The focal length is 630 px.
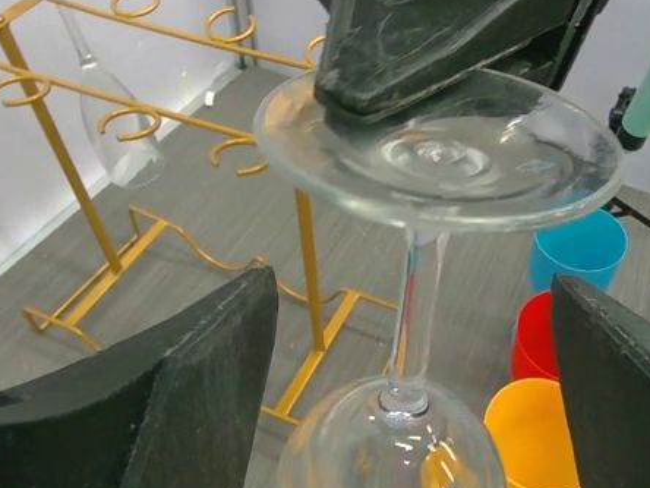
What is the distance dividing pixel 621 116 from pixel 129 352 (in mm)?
602

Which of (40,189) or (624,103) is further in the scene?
(40,189)

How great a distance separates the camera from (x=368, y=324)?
68.3cm

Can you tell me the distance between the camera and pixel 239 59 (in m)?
1.04

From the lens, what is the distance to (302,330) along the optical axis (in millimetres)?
681

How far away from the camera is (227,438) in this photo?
0.12 metres

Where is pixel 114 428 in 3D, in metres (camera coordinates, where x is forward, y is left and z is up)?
(0.077, 0.023, -0.021)

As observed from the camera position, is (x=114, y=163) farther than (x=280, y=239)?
No

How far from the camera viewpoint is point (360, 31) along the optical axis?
131 mm

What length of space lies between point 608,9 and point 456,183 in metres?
0.74

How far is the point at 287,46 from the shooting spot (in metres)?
1.00

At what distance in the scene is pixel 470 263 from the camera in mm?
731

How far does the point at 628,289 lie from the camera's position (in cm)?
69.4

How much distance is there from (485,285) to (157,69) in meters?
0.53

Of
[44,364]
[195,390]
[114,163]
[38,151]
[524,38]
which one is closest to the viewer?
[195,390]

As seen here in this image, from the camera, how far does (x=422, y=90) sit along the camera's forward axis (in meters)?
0.13

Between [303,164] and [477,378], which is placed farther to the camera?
[477,378]

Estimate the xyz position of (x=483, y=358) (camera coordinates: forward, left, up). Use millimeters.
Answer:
(647, -166, -119)

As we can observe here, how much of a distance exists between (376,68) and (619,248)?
0.48 metres

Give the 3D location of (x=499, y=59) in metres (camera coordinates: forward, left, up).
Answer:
(0.150, -0.043, 0.046)

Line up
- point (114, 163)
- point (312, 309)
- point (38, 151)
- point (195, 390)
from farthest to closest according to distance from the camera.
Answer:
1. point (38, 151)
2. point (114, 163)
3. point (312, 309)
4. point (195, 390)

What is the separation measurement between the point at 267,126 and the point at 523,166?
45 mm

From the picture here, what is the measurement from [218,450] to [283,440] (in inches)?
20.08
